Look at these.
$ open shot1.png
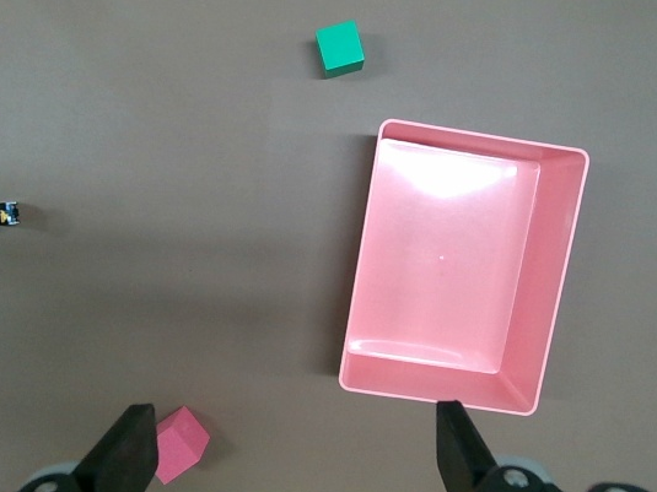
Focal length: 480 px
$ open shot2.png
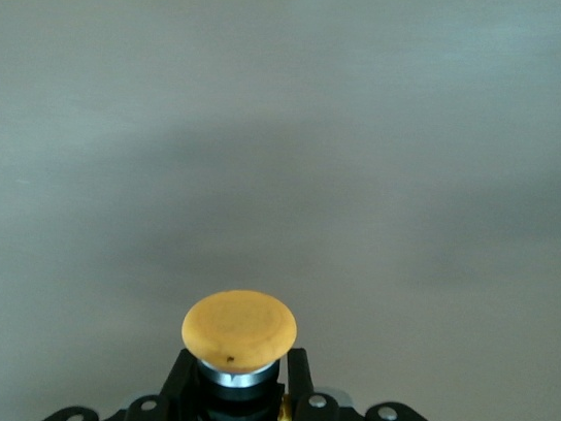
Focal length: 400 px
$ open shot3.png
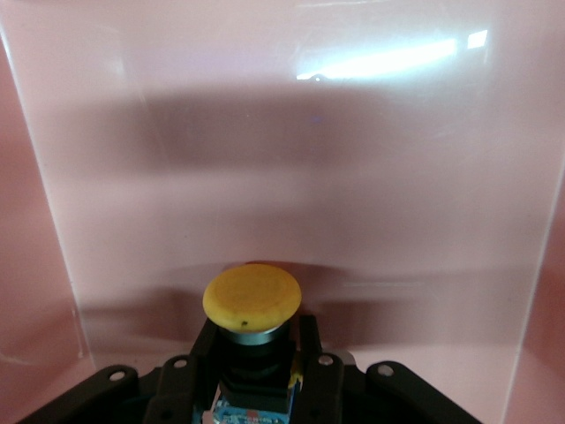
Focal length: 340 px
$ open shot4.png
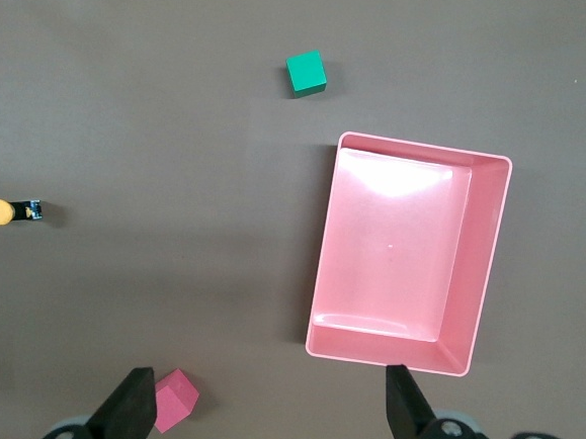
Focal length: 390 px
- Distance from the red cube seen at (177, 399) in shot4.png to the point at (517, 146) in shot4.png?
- 668 mm
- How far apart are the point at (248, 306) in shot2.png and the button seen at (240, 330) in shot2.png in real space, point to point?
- 12 mm
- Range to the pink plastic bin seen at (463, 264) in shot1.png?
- 644 mm
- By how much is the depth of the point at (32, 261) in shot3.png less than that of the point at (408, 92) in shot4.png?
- 462 mm
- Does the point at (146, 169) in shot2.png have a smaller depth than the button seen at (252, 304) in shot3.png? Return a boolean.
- false
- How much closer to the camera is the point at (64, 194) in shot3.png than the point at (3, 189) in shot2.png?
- 178 mm
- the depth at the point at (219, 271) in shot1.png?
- 646 mm
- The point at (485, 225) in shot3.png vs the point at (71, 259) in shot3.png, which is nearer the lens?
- the point at (485, 225) in shot3.png
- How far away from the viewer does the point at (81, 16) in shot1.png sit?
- 599 mm
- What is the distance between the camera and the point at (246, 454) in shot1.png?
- 682 mm
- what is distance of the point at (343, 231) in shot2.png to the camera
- 309 mm
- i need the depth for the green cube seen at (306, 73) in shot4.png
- 570 mm
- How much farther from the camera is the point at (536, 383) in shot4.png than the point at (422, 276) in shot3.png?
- 510 mm
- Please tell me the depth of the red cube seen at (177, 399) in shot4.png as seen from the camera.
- 600 mm
